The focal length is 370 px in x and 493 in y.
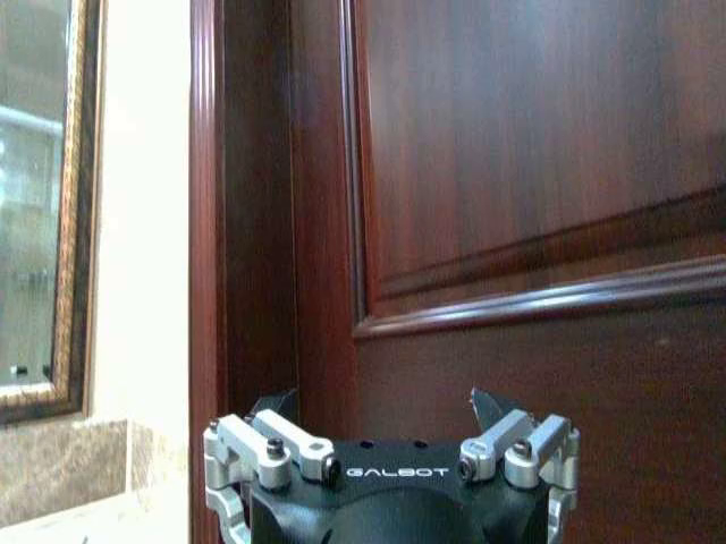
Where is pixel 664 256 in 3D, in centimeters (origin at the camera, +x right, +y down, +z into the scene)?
(17.8, -0.9, 22.2)

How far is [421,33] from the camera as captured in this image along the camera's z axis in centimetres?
37.4

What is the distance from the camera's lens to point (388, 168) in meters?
0.399

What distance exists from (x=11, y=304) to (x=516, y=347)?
293.0 centimetres

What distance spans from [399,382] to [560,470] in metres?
0.219

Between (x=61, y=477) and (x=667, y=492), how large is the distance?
2.858ft

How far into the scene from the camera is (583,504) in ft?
0.798

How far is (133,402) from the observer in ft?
2.332

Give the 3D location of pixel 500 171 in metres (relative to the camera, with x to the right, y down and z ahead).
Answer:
(0.108, -0.064, 0.303)

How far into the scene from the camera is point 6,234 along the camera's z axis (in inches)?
86.55

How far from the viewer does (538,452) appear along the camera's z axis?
0.132 meters

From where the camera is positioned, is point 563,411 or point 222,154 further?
point 222,154

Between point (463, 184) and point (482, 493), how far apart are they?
243 mm

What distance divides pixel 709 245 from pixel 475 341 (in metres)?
0.153

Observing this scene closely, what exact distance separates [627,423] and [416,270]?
0.190m

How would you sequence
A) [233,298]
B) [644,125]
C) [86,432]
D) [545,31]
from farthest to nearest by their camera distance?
[86,432]
[233,298]
[545,31]
[644,125]

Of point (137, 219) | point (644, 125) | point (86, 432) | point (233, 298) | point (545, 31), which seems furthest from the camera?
point (137, 219)

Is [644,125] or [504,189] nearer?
[644,125]

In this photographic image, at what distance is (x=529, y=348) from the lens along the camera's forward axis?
27.5 cm

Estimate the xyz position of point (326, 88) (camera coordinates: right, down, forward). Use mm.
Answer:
(-56, -186, 490)

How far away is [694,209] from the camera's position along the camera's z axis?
0.213m

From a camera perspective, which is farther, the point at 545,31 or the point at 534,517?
the point at 545,31

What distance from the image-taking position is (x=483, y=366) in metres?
0.301
